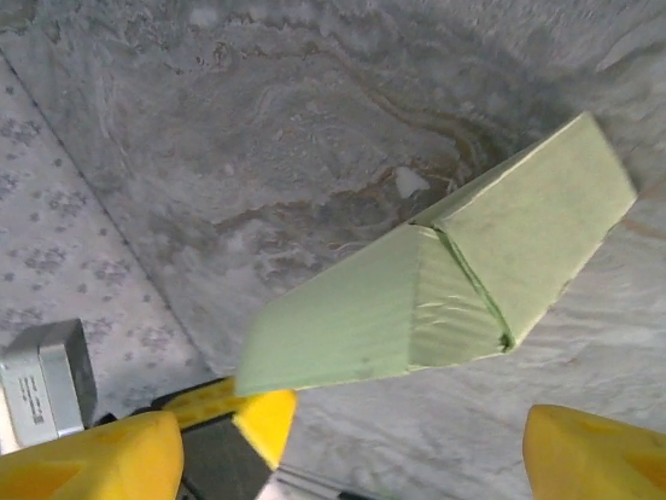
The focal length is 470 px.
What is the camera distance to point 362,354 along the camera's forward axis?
5.01 inches

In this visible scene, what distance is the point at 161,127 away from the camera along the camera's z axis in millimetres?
430

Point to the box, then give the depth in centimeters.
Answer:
(443, 289), 11.9 centimeters

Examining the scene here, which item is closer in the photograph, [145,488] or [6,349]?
[145,488]

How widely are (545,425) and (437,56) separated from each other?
174mm

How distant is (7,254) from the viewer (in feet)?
2.08

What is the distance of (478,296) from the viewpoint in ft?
0.40

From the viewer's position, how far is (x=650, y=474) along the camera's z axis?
69mm

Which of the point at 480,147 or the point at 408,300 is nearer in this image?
the point at 408,300

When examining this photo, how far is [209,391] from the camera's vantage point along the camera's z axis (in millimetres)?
243

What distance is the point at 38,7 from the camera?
19.20 inches

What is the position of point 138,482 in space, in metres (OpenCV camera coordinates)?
(-0.032, 0.038, 0.078)

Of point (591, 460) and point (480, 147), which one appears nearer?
point (591, 460)

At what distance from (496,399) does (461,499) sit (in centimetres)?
14.8

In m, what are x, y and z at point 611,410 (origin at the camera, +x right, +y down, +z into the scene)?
(0.145, 0.083, 0.238)

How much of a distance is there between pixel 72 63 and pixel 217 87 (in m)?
0.26

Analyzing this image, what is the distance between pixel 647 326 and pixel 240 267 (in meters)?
0.34

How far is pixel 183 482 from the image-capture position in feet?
0.68
